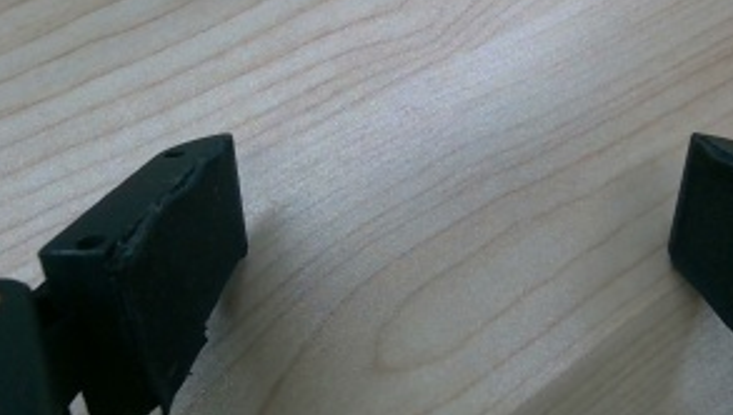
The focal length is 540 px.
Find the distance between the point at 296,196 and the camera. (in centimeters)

Close to 10.9cm.

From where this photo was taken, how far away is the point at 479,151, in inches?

About 4.3in from the camera.

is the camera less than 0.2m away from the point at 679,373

yes

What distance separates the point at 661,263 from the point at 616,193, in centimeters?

It's about 1.6cm.

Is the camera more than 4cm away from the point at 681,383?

yes

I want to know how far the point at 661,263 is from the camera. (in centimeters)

It's roughly 9.8cm from the lens.

